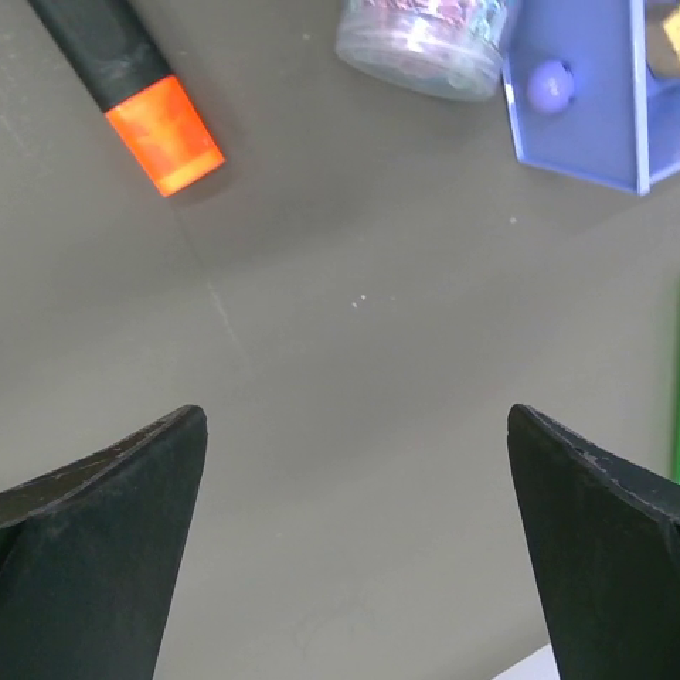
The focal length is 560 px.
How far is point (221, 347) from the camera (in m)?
0.24
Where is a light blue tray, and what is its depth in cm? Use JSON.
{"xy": [632, 131], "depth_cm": 18.8}
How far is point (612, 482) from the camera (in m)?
0.09
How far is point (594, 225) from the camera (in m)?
0.29
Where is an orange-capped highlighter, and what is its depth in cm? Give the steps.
Location: (104, 38)
Endpoints: (96, 102), (163, 57)
Apparent size = √((163 - 96)² + (102 - 57)²) = 81 px
Real size ≈ 2.7 cm
Distance = focal length · real size / apparent size = 560 · 2.7 / 81 = 18.7 cm
